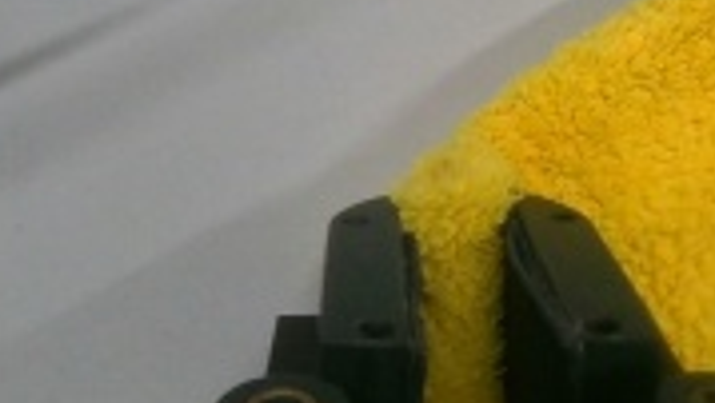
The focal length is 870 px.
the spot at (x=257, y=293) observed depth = 0.114 metres
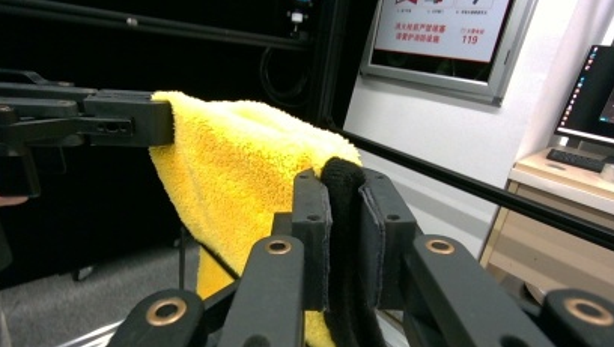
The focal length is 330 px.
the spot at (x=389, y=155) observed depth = 1.150 metres
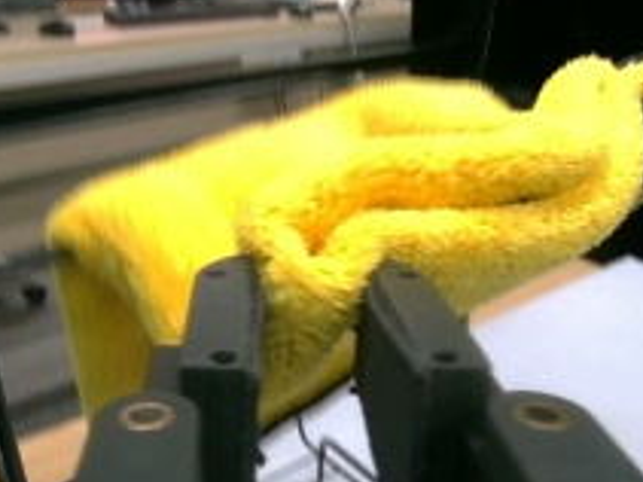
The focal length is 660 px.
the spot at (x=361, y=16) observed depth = 1.716 metres
